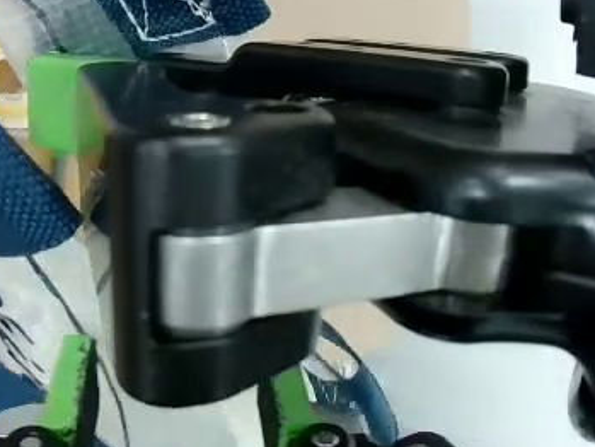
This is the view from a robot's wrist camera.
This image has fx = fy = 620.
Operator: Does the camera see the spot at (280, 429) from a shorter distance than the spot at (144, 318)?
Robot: no
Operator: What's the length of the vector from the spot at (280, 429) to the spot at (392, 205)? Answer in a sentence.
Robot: The spot at (280, 429) and the spot at (392, 205) are 6.0 cm apart.
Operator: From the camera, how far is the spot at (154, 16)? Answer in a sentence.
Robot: The spot at (154, 16) lies at roughly 11.0 cm from the camera.
